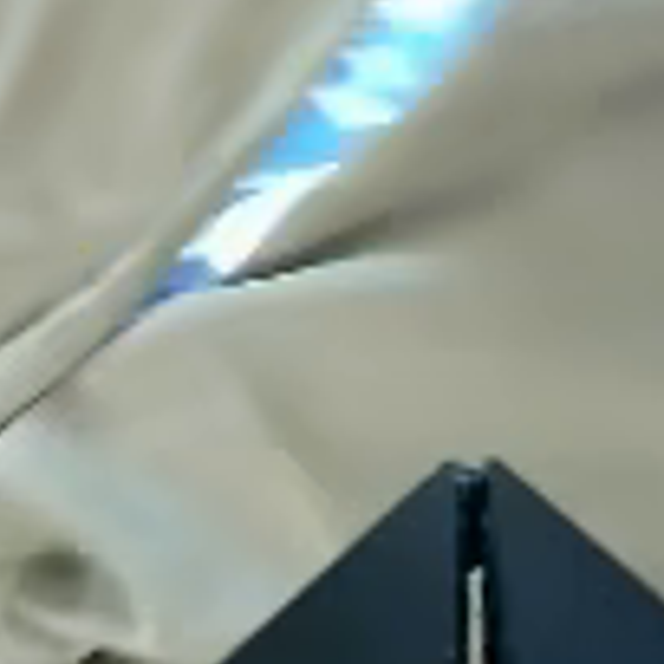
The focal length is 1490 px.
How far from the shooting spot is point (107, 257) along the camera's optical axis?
490mm

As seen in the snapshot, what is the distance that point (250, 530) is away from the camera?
19.45 inches

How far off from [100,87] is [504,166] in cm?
14.7

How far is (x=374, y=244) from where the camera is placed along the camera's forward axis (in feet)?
1.38

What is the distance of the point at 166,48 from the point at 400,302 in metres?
0.10

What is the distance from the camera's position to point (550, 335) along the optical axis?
0.39 meters

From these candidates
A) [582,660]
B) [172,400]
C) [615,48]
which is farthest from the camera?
[172,400]

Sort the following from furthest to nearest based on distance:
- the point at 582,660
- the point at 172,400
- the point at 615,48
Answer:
the point at 172,400 → the point at 615,48 → the point at 582,660

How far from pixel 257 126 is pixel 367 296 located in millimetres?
59

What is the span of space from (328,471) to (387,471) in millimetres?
23

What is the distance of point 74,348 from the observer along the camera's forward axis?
516mm

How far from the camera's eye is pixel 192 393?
0.49 meters

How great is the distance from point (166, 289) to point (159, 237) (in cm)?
2.0

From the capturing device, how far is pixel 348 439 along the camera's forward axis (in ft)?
1.49

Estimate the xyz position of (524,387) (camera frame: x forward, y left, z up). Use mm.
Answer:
(405, -52, -15)

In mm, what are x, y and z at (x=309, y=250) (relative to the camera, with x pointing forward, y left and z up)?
(438, 7, 24)

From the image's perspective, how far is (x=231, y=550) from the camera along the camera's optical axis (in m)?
0.50

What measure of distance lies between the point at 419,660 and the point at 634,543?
0.30m

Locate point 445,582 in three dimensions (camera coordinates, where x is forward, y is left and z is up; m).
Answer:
(0.131, -0.010, -0.022)

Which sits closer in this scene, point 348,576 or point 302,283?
point 348,576

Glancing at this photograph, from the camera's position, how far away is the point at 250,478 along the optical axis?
48.5 cm

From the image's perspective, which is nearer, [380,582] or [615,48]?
[380,582]
